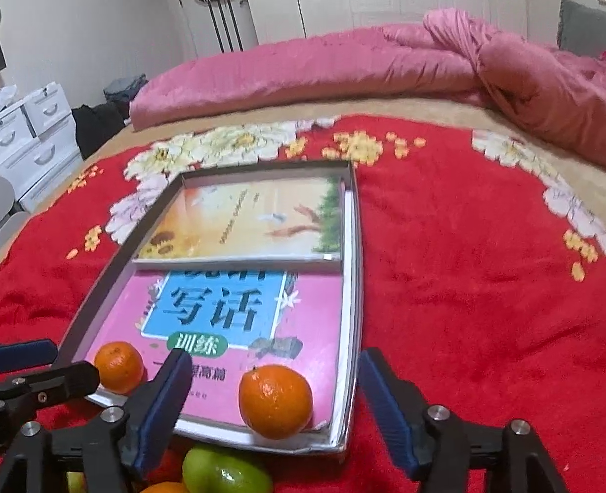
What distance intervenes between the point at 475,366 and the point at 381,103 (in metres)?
0.58

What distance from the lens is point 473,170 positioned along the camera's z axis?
1.055 feet

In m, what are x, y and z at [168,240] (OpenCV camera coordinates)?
(-0.140, -0.008, 0.295)

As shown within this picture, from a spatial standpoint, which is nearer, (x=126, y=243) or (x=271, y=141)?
(x=126, y=243)

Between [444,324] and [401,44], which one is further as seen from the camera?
[401,44]

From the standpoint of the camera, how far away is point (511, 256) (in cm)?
22.4

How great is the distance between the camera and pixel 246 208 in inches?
12.70

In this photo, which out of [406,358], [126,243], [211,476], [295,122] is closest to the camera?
[211,476]

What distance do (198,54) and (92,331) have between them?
3.54 metres

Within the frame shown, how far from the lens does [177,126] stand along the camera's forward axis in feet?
2.19

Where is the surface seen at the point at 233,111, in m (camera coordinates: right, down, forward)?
(-0.159, -0.328, 0.664)

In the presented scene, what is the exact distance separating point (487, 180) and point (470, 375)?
9.44 inches

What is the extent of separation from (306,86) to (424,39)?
520 millimetres

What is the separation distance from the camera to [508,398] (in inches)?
5.74

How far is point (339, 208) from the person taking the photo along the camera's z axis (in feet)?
1.00

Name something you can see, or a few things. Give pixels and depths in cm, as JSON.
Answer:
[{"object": "large green apple", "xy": [227, 484], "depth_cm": 11.4}]

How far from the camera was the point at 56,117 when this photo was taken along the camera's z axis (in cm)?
104.1

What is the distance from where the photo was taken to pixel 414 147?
373 mm
